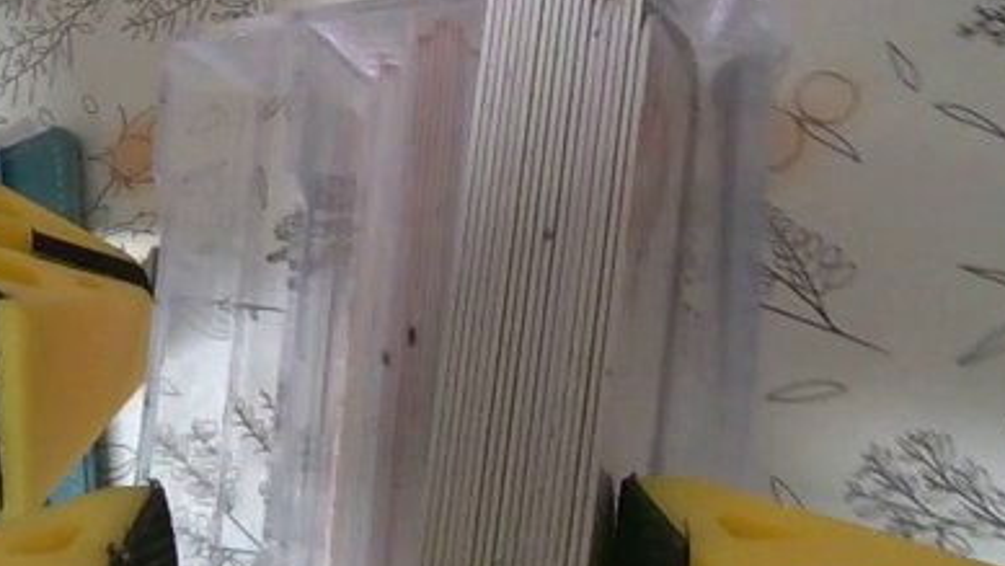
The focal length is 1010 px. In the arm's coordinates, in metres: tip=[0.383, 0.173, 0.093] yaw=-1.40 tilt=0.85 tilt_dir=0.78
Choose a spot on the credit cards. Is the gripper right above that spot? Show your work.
Credit cards: at (546, 381)
Going straight down, the gripper lands at: (448, 516)
Gap right in the image ≈ 0.010 m
Gap up in the image ≈ 0.013 m
Image right, in the arm's axes = (cos(yaw), sin(yaw)) = (cos(-1.40), sin(-1.40)) = (0.170, -0.985)
Image up, in the arm's axes = (-sin(yaw), cos(yaw)) = (0.985, 0.170)
Move = gap right × image right + gap up × image up = 0.010 × (0.170, -0.985) + 0.013 × (0.985, 0.170) = (0.015, -0.008) m
Goal = tip + move = (0.383, 0.173) + (0.015, -0.008) = (0.398, 0.165) m
Length of the move = √(0.015² + (-0.008)²) = 0.017 m
Lined up (within 0.02 m)? 0.017 < 0.02, so yes
